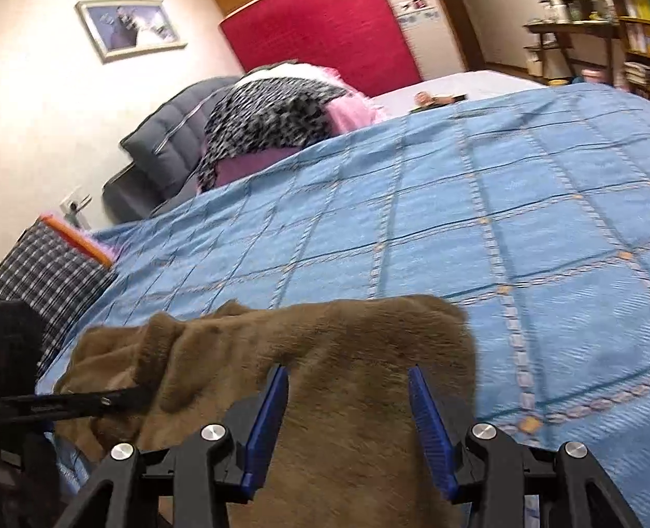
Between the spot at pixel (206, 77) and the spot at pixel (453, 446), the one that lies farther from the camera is the spot at pixel (206, 77).
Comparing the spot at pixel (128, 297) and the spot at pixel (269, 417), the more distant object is the spot at pixel (128, 297).
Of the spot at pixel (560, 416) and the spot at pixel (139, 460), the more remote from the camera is the spot at pixel (560, 416).
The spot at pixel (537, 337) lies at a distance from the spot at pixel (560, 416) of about 6.6 cm.
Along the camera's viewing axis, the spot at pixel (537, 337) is 18.6 cm out.
